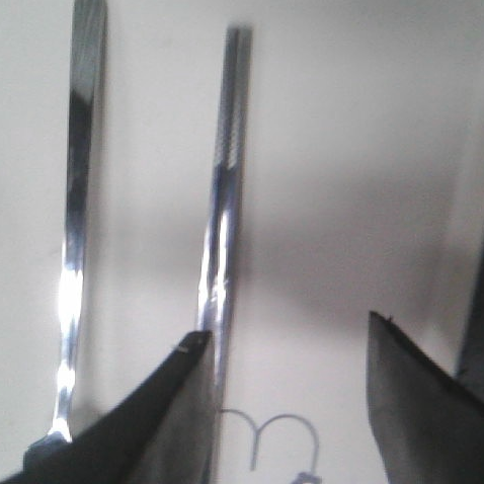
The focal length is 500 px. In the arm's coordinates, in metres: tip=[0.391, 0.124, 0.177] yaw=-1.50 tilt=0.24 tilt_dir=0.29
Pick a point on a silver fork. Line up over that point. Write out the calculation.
Silver fork: pixel (71, 304)
Going straight down, the gripper lands at: (303, 300)
Error right in the image ≈ -0.080 m
Error up in the image ≈ 0.002 m
Image right, in the arm's axes = (cos(yaw), sin(yaw)) = (cos(-1.50), sin(-1.50)) = (0.071, -0.997)
Image up, in the arm's axes = (-sin(yaw), cos(yaw)) = (0.997, 0.071)
Move = error right * image right + error up * image up = -0.080 * (0.071, -0.997) + 0.002 * (0.997, 0.071) = (-0.004, 0.080) m
Goal = tip + move = (0.391, 0.124) + (-0.004, 0.080) = (0.387, 0.204) m
Length of the move = sqrt((-0.004)^2 + 0.080^2) = 0.080 m
Lined up before moving (within 0.02 m)? 0.080 >= 0.02, so no
